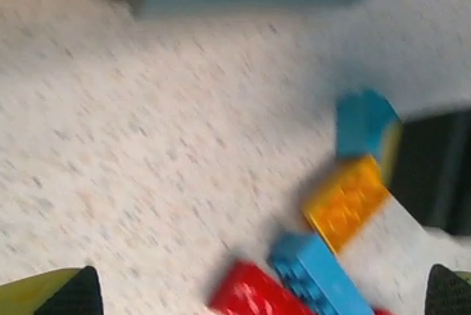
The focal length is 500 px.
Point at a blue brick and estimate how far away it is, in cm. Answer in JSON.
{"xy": [304, 264], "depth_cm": 27.7}
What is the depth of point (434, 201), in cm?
22.6
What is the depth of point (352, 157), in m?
0.333
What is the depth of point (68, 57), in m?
0.263
